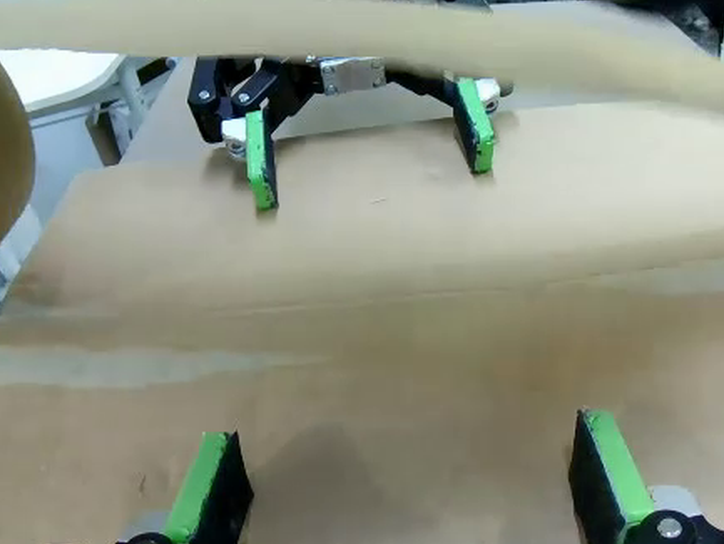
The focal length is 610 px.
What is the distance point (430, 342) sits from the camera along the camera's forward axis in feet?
0.621

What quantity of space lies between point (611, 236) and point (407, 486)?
0.397 feet

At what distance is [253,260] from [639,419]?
0.489ft

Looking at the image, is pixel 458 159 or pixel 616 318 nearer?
pixel 616 318

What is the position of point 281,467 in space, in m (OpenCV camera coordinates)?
(-0.022, 0.055, 0.162)

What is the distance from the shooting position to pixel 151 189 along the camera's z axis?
0.281 m

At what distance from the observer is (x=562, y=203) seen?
0.756 ft

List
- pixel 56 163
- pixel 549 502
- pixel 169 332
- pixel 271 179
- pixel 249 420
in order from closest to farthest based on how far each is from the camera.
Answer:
pixel 549 502, pixel 249 420, pixel 169 332, pixel 271 179, pixel 56 163

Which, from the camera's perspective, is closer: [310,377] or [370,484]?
[370,484]

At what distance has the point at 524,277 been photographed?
0.204 meters

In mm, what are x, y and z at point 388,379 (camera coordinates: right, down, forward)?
(8, 32, 180)

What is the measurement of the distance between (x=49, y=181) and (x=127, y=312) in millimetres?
1776

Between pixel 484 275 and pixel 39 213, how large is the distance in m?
1.785

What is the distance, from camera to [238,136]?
25.4cm

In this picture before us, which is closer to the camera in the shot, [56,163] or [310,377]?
[310,377]

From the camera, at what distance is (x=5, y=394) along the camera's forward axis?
0.634 ft

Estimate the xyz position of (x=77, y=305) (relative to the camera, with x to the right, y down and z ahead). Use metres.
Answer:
(-0.114, 0.014, 0.225)

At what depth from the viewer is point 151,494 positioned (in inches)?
6.24

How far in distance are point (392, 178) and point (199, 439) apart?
0.140 metres

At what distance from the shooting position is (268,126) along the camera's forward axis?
0.260 metres

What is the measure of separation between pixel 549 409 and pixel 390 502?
50mm

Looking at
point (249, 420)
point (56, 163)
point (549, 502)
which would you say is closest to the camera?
point (549, 502)

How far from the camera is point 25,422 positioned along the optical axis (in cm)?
18.2
